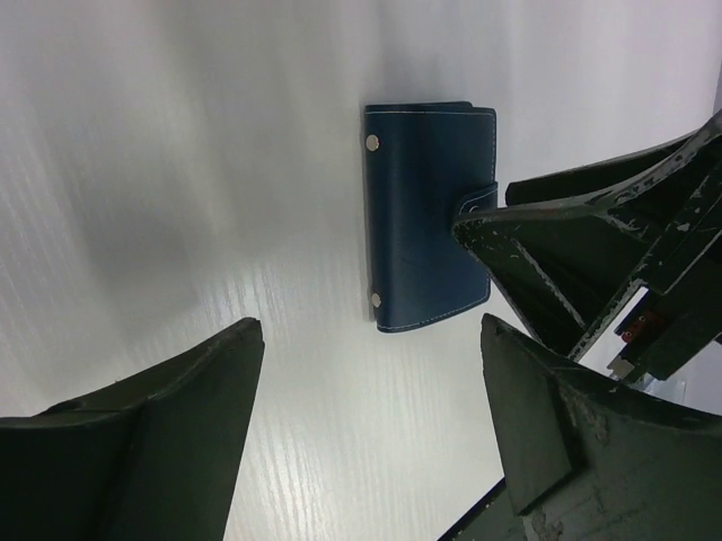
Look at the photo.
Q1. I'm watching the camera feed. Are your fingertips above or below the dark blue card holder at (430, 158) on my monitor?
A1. below

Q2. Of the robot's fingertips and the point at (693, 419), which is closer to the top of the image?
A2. the robot's fingertips

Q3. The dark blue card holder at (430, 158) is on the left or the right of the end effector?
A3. right

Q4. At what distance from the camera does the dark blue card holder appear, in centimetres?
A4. 19.7

